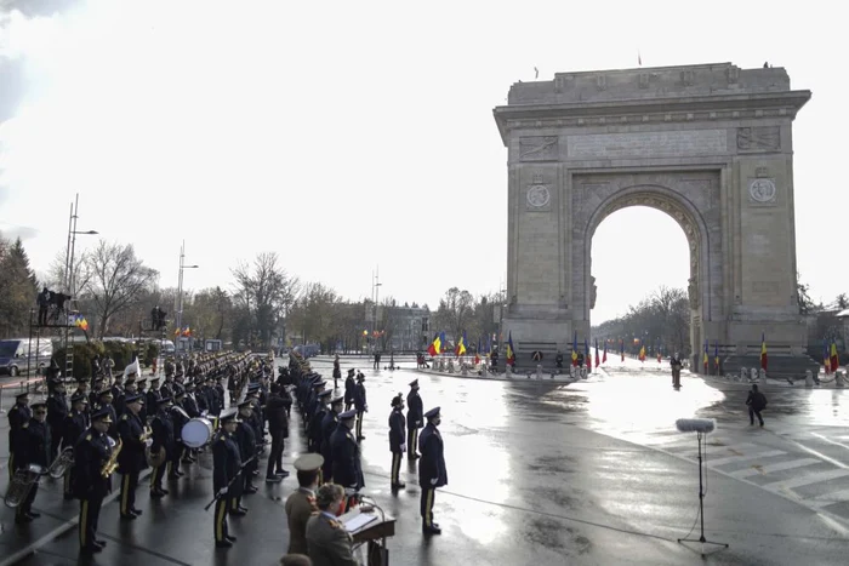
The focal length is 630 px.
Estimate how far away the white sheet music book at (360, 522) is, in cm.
508.2
